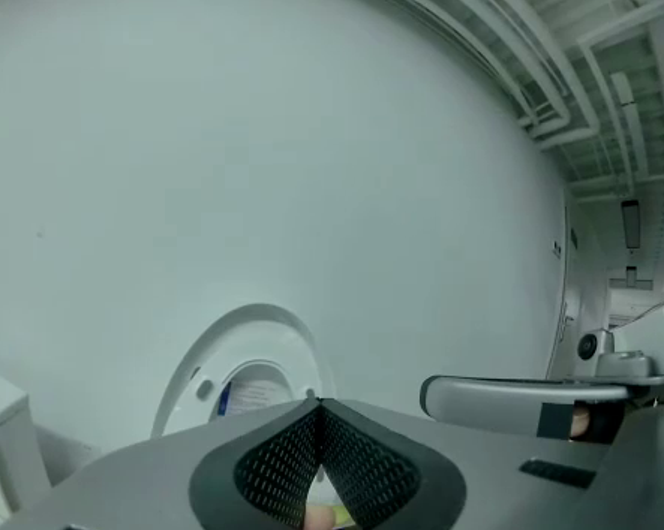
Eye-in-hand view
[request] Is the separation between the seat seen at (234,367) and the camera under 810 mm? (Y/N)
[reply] Y
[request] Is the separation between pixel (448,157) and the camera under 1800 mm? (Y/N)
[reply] Y
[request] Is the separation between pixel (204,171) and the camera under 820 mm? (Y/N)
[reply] Y
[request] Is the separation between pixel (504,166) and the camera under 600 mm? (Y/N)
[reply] N
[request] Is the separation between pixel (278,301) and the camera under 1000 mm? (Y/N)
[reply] Y
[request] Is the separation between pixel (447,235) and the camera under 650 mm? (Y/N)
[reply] N
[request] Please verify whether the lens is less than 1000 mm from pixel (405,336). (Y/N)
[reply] Y
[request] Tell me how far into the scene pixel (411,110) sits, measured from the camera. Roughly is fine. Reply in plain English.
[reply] Depth: 850 mm.
